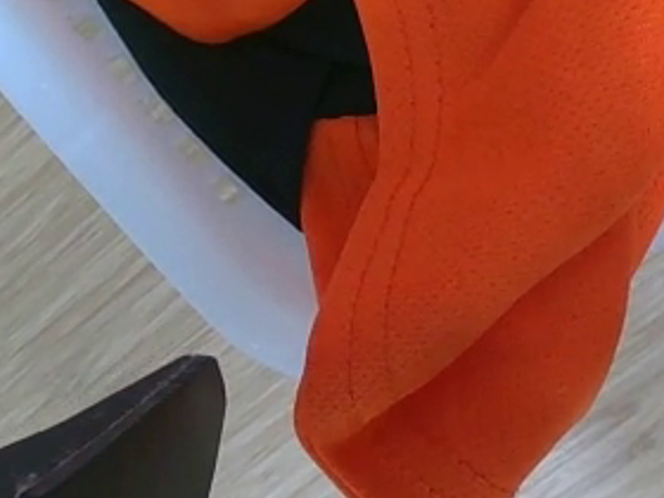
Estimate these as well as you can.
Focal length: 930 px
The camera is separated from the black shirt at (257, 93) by 19.4 cm.
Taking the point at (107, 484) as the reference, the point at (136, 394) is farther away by 2.1 cm.
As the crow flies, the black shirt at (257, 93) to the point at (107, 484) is 10.5 cm.
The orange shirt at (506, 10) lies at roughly 15.1 cm from the camera.
